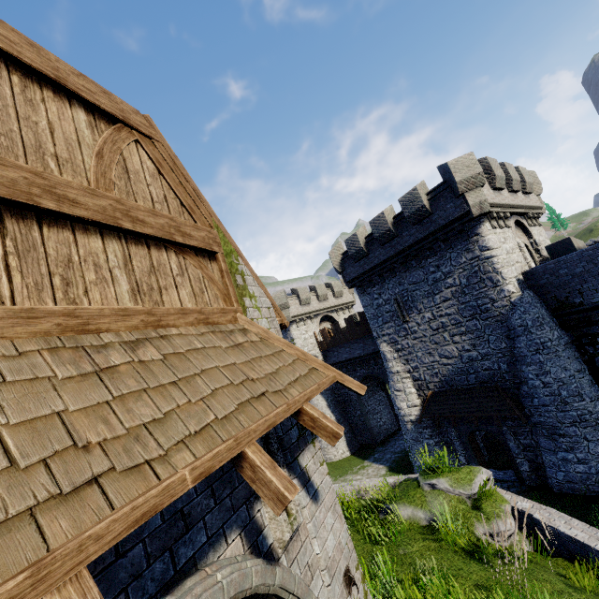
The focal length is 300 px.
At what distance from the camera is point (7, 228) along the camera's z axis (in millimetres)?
2256

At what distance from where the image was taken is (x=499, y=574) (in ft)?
19.5

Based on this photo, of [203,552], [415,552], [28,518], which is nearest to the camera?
[28,518]

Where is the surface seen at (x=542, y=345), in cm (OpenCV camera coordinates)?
(1151, 220, 1420)

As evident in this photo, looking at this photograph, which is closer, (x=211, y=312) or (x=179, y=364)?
(x=179, y=364)

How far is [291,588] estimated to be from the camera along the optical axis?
9.48 ft

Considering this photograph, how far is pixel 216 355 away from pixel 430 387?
769 inches

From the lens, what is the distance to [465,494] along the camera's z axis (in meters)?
7.88

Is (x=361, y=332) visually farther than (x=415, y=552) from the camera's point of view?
Yes

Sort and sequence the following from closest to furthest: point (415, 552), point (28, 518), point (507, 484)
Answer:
point (28, 518), point (415, 552), point (507, 484)

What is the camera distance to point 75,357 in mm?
2104

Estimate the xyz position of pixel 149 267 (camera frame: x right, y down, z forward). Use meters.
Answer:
(-1.66, -0.36, 3.31)

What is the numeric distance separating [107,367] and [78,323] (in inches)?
18.1

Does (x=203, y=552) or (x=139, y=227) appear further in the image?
(x=139, y=227)

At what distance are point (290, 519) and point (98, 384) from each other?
2743mm

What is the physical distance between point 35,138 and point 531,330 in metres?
18.2

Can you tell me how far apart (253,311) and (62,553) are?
3545 millimetres

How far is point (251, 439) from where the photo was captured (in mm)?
2363

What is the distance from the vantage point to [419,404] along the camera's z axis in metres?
20.2

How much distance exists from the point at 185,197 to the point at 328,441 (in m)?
3.75

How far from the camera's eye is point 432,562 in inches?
265

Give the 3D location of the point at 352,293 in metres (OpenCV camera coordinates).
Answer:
(6.47, -0.74, 36.66)

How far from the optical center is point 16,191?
2322 mm
